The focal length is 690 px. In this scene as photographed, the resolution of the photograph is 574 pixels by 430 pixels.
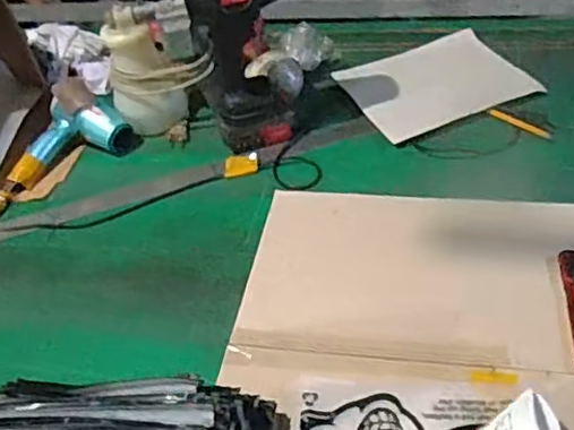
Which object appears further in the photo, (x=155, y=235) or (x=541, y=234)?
(x=155, y=235)

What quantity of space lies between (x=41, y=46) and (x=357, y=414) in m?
0.91

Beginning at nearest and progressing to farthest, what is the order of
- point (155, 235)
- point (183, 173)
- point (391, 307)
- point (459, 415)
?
point (459, 415) → point (391, 307) → point (155, 235) → point (183, 173)

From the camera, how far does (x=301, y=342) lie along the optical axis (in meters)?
0.77

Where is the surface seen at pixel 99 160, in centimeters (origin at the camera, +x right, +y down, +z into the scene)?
(-28.8, -8.4, 107.3)

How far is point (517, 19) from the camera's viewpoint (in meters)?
1.27

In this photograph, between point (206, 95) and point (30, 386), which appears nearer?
point (30, 386)

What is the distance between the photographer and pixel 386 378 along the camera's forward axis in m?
0.72

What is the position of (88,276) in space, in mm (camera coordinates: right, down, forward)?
(-247, 77, 873)

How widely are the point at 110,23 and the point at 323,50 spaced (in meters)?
0.34

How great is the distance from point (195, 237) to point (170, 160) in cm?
18.8

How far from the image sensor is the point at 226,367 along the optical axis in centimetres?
75.8

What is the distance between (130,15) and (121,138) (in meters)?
0.19

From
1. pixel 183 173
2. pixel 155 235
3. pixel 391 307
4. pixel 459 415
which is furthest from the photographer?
pixel 183 173

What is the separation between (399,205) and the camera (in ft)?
3.02

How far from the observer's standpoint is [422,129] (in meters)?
1.02

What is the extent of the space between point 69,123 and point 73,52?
0.834 feet

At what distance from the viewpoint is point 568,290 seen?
2.530 feet

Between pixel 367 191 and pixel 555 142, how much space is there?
27.8 centimetres

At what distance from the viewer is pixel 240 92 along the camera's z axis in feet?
3.25

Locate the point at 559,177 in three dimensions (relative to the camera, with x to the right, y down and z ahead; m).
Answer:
(0.372, -0.052, 0.934)

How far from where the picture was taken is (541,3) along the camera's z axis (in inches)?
50.80
